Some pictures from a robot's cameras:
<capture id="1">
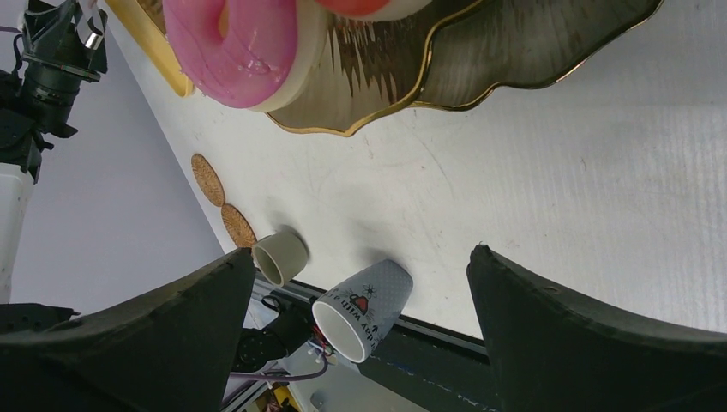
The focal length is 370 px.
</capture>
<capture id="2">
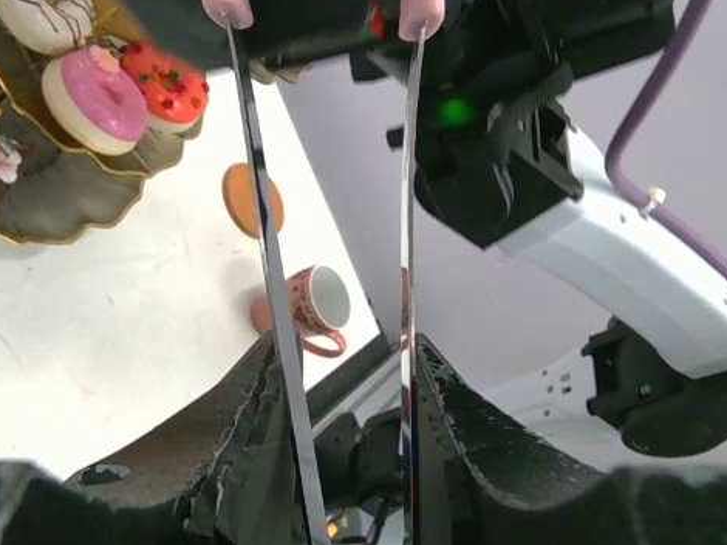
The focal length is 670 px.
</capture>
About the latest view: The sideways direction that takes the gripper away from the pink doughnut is right.
